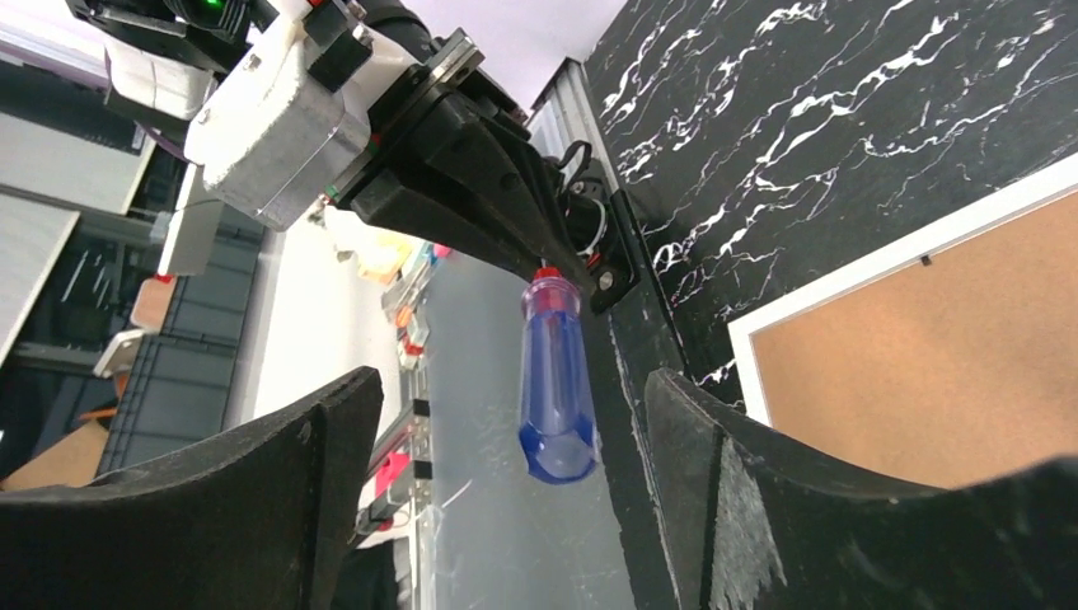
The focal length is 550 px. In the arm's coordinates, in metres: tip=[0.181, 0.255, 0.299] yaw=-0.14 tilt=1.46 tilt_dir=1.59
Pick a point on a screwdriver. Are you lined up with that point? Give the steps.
Screwdriver: pixel (559, 437)
Where the gripper would land, going straight down: (541, 383)
Error right in the image: about 0.010 m
Error up in the image: about -0.019 m
Image right, in the arm's axes = (cos(yaw), sin(yaw)) = (cos(-0.14), sin(-0.14)) = (0.990, -0.140)
Image up, in the arm's axes = (-sin(yaw), cos(yaw)) = (0.140, 0.990)
Move = error right * image right + error up * image up = 0.010 * (0.990, -0.140) + (-0.019) * (0.140, 0.990) = (0.007, -0.020) m
Goal = tip + move = (0.181, 0.255) + (0.007, -0.020) = (0.188, 0.235) m
Length of the move = sqrt(0.007^2 + (-0.020)^2) = 0.021 m
Lined up (within 0.02 m)? 0.021 >= 0.02, so no
